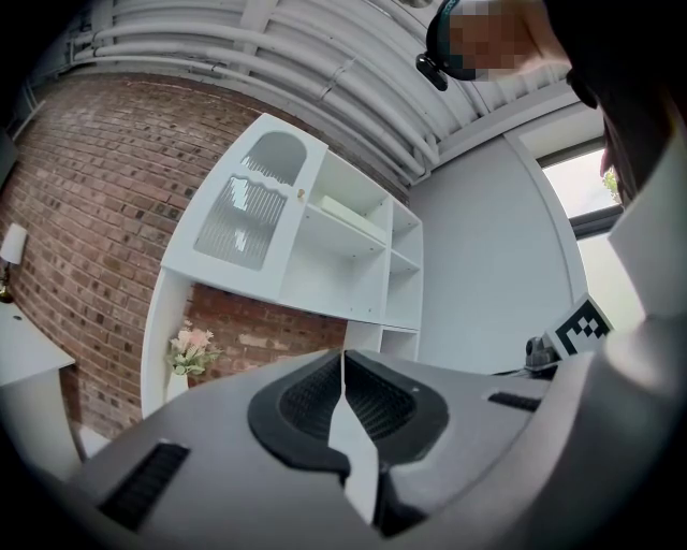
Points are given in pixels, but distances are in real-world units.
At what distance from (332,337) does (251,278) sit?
1.906 feet

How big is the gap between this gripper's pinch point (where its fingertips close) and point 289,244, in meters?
0.389

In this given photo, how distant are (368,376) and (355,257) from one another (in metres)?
0.788

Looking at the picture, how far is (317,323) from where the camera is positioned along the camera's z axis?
789 millimetres

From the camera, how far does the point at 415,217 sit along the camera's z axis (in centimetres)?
93.2

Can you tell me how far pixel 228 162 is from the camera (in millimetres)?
366

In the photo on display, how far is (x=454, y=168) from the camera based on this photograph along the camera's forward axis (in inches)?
47.70

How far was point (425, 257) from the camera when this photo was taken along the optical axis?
1.275m

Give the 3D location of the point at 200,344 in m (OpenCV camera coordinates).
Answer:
(-0.438, 0.218, 0.375)

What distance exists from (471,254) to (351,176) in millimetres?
953

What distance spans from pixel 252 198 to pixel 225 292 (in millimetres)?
415

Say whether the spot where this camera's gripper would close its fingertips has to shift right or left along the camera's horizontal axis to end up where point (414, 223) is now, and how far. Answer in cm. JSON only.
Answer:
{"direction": "right", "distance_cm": 44.8}

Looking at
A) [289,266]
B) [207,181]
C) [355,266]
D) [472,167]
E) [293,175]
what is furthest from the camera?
[472,167]

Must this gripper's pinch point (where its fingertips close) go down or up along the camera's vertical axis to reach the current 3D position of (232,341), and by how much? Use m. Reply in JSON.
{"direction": "down", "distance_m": 0.230}

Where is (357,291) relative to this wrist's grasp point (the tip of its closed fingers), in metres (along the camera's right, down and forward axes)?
(0.061, 0.038, 0.668)

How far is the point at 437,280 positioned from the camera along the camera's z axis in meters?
1.129

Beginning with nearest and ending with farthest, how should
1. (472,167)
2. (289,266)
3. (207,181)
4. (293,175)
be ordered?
(207,181)
(293,175)
(289,266)
(472,167)

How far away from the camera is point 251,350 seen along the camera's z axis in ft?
1.970

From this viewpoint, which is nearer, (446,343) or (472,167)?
(446,343)

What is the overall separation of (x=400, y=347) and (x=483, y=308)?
58.6cm

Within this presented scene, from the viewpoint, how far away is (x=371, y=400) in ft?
0.252

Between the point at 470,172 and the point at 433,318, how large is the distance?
1.296 m

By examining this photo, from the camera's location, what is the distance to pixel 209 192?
1.100ft

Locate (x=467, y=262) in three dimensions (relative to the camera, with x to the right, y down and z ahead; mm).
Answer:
(867, -71, 975)

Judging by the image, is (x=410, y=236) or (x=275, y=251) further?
(x=410, y=236)

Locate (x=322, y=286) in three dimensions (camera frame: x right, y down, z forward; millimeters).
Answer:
(-100, 64, 761)

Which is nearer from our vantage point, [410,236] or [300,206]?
[300,206]
